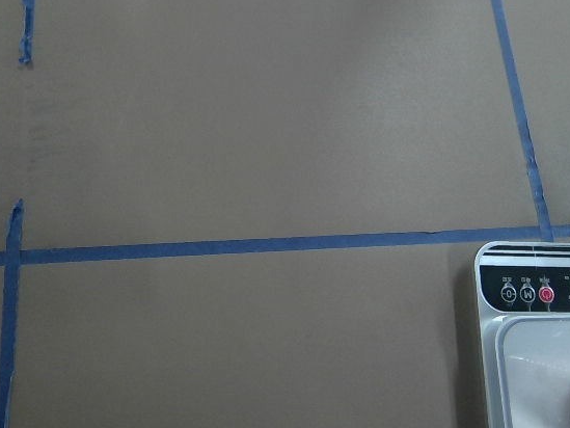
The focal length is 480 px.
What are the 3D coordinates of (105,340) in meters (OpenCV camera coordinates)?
(-0.122, 0.086, 0.327)

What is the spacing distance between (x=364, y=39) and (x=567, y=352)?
0.285m

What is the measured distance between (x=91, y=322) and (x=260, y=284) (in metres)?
0.118

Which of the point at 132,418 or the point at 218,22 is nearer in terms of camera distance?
the point at 132,418

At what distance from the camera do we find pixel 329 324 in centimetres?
34.7

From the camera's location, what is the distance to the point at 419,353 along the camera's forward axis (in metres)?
0.349

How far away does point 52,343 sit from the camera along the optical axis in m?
0.323

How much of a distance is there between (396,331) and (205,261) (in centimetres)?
14.8

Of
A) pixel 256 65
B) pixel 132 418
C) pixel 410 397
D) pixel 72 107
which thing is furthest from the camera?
pixel 256 65

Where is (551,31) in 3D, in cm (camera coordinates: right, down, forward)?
(24.0, -16.4, 43.6)

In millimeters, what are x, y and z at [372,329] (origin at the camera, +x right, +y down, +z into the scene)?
(63, 84, 350)

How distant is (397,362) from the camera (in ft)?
1.135

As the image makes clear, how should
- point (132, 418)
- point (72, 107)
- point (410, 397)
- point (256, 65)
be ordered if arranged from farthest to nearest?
1. point (256, 65)
2. point (72, 107)
3. point (410, 397)
4. point (132, 418)

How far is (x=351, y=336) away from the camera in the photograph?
1.138 ft

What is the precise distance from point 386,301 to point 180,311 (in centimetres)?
15.0

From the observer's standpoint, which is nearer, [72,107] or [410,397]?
[410,397]

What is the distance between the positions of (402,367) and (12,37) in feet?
1.264

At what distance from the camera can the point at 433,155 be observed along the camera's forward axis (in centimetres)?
39.1

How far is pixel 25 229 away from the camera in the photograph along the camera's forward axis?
33.9 centimetres

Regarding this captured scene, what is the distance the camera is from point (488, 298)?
344 millimetres

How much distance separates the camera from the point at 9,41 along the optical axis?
374mm

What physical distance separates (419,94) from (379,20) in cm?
7.5
